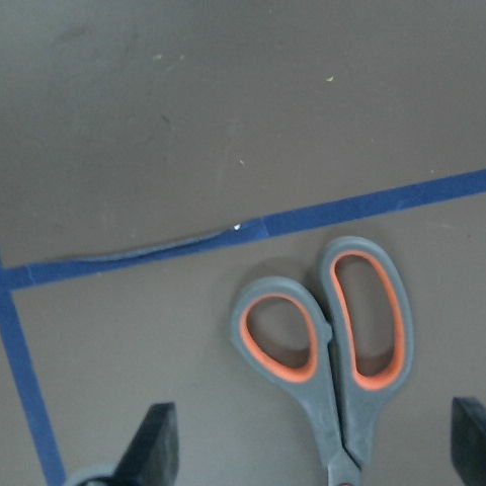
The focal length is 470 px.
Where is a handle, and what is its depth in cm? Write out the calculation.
Location: (366, 394)
Edge pixels: (337, 353), (412, 342)
Apparent size = √((412 - 337)² + (353 - 342)²) = 76 px
Real size ≈ 3.5 cm
Distance = focal length · real size / apparent size = 470 · 3.5 / 76 = 21.6 cm
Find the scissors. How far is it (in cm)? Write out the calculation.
Location: (340, 399)
Edge pixels: (289, 394), (410, 312)
Apparent size = √((410 - 289)² + (394 - 312)²) = 146 px
Real size ≈ 6.6 cm
Distance = focal length · real size / apparent size = 470 · 6.6 / 146 = 21.2 cm
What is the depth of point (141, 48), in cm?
19.0
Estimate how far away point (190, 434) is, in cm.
22.0
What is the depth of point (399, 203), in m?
0.21
